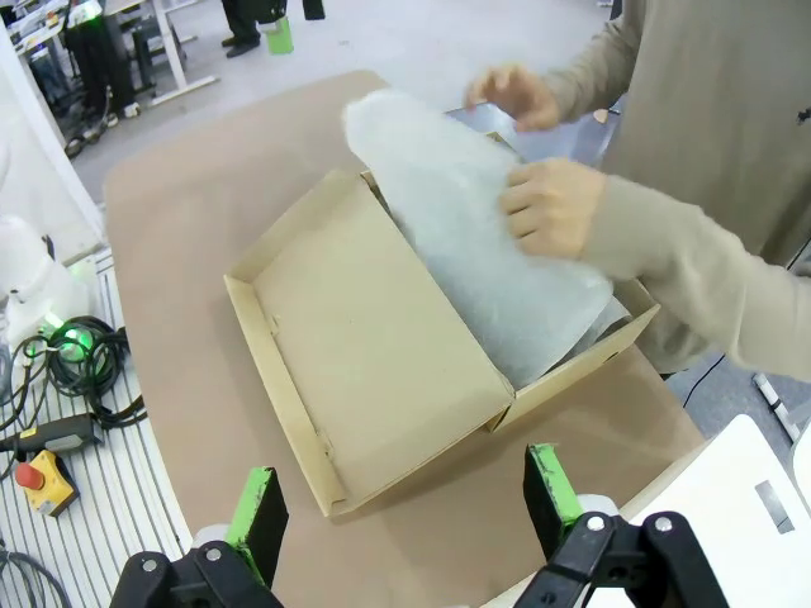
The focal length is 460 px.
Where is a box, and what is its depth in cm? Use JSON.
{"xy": [378, 379], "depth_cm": 47.9}
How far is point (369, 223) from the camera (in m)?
0.520
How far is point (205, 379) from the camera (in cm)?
53.3
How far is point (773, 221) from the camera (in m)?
0.374
